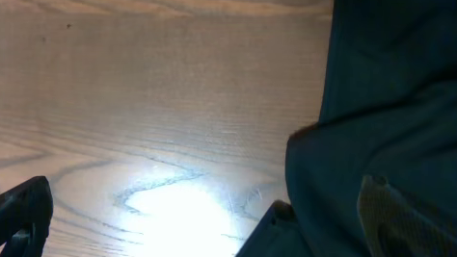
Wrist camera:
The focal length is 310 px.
[request] left or right of the gripper, the fabric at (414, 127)?
[A] left
[B] right
[reply] B
[request] What's the distance to the fabric from the camera position?
[A] 314 mm
[B] 146 mm
[reply] A
